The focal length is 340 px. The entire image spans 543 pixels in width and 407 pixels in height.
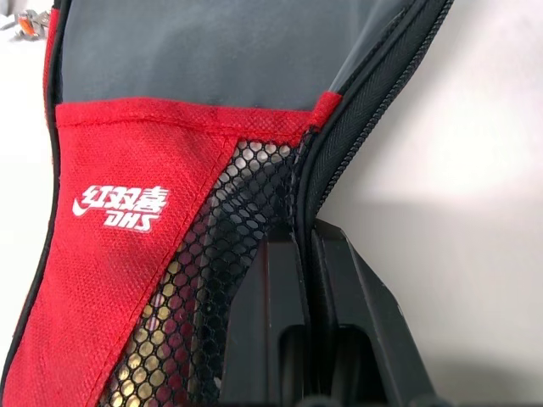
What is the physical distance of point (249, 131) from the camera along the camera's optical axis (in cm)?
10.9

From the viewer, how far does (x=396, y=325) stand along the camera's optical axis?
61mm

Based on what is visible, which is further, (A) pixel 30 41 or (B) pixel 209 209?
(A) pixel 30 41

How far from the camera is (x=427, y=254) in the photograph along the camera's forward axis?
103mm

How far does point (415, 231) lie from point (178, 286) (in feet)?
0.25

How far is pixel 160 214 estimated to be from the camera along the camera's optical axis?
0.11m

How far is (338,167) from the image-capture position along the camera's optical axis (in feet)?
0.31

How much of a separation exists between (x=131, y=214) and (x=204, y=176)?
1.09 inches

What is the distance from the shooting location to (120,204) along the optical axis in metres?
0.11

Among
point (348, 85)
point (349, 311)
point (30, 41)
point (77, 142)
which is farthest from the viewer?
point (30, 41)

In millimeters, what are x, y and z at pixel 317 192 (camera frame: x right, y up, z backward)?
(14, 3, -91)

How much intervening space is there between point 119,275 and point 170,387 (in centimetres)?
3.7

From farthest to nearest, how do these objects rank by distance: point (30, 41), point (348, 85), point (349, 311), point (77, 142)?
1. point (30, 41)
2. point (77, 142)
3. point (348, 85)
4. point (349, 311)

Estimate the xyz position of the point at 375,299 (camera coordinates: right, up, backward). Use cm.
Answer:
(2.1, -1.9, -6.5)

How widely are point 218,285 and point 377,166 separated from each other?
0.07 meters

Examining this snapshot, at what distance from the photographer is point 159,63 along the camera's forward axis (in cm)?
13.3

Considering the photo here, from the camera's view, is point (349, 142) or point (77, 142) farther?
point (77, 142)

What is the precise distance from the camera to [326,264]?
7.1 centimetres

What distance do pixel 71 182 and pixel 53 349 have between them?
0.06 metres

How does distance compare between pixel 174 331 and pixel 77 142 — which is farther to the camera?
pixel 77 142

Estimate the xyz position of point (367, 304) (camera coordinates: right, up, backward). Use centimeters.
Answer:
(1.9, -2.0, -6.4)

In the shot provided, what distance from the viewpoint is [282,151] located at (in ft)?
0.34
